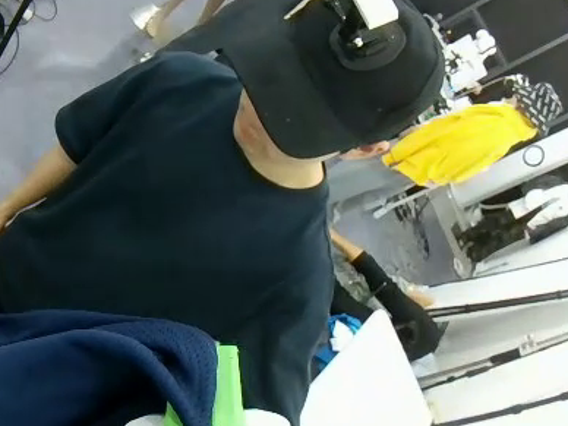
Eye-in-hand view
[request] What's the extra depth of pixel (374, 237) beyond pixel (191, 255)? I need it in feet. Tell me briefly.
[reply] It's 11.2 feet farther away.
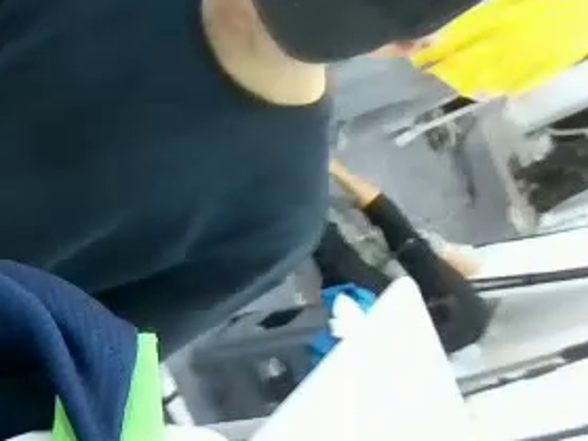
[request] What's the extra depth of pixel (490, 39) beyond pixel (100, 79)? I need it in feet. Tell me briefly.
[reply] It's 5.9 feet farther away.
